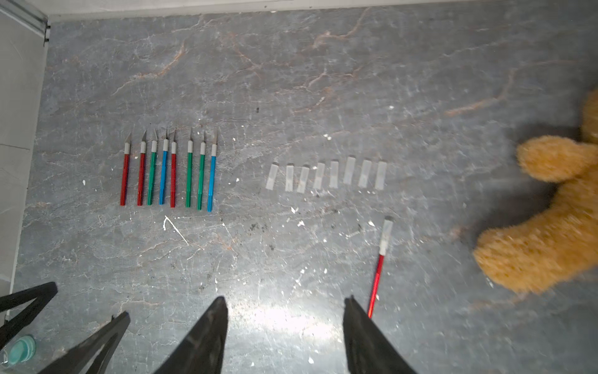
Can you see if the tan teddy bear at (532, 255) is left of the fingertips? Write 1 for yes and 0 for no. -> 0
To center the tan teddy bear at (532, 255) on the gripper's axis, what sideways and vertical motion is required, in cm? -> right 27.5 cm and down 8.1 cm
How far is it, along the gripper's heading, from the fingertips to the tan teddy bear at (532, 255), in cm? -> approximately 11.9 cm
